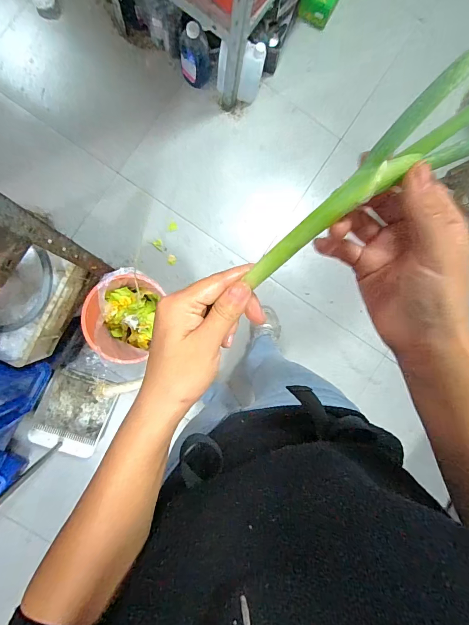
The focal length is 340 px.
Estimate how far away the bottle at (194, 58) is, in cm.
116.7
